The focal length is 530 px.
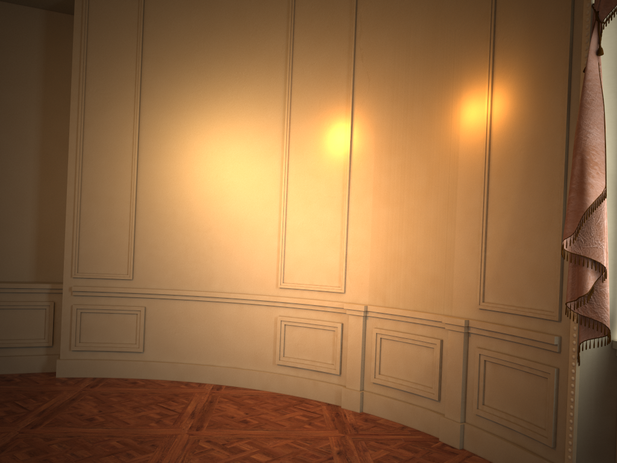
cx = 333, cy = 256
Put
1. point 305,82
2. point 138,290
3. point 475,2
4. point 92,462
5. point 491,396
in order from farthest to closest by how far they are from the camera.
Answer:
1. point 138,290
2. point 305,82
3. point 475,2
4. point 491,396
5. point 92,462

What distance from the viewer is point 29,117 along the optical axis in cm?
553

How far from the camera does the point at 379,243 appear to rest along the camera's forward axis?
4.40 metres

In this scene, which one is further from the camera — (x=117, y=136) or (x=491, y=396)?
(x=117, y=136)

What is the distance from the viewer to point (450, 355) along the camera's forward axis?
12.4 ft

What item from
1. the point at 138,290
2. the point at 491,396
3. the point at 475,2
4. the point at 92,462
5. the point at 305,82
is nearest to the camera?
the point at 92,462

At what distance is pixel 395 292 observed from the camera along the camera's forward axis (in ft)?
14.0

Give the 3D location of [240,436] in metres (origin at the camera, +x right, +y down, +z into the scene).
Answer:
(-0.65, 1.26, 3.73)

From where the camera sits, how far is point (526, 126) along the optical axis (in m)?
3.32

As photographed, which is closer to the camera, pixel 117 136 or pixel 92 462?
pixel 92 462

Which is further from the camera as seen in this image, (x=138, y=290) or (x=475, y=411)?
(x=138, y=290)

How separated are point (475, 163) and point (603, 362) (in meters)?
1.53

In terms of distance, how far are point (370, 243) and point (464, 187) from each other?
99 cm

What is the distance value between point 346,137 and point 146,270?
2.37 metres

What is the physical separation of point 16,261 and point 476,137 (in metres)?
4.70

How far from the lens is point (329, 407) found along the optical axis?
4537mm

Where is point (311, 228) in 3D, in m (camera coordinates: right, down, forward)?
(-0.19, -0.25, 4.83)

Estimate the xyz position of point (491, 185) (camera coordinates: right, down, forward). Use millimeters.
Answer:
(1061, -473, 3572)

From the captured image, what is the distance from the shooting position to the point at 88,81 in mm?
5231

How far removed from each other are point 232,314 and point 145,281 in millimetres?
948

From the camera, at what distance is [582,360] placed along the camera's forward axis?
2.92m

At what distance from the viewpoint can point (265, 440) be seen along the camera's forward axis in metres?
3.67

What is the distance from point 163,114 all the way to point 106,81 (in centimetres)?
64
